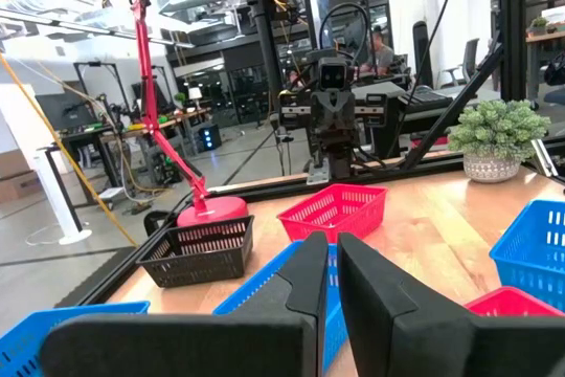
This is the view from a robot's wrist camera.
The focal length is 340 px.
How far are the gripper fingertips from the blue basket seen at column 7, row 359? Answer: 0.411 meters
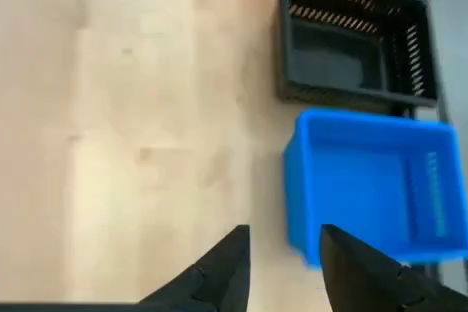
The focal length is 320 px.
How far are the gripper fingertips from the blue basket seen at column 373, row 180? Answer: 0.227 meters
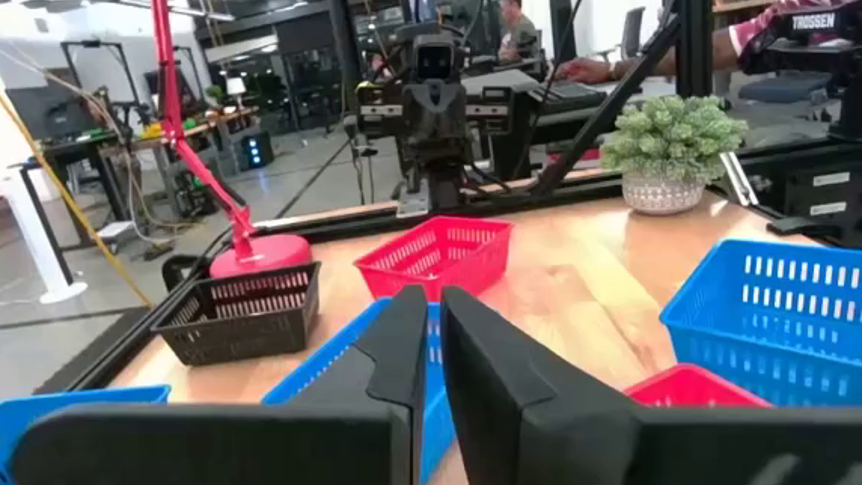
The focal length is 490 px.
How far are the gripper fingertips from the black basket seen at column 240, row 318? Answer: 0.385 meters
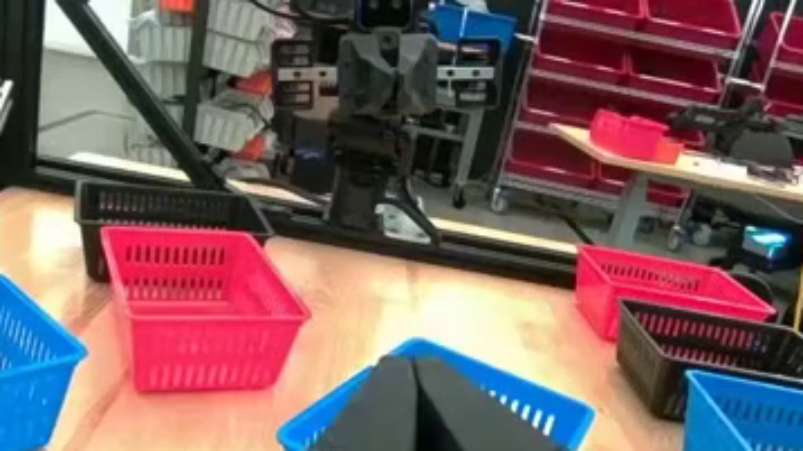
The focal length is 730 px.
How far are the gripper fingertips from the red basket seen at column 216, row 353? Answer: 0.332 meters
